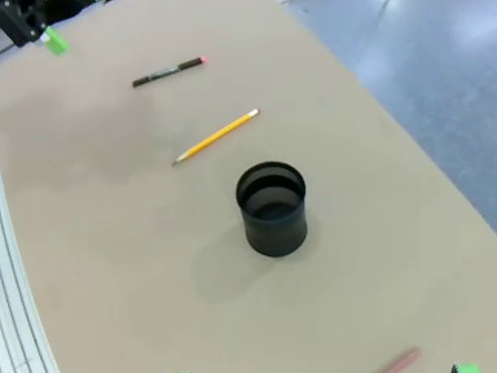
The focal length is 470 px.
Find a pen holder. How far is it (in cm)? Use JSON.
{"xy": [271, 189], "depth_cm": 58.9}
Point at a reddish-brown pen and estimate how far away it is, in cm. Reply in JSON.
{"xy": [409, 358], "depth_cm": 54.7}
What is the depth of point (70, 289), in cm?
58.8
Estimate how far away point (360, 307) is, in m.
0.58
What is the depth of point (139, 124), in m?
0.71
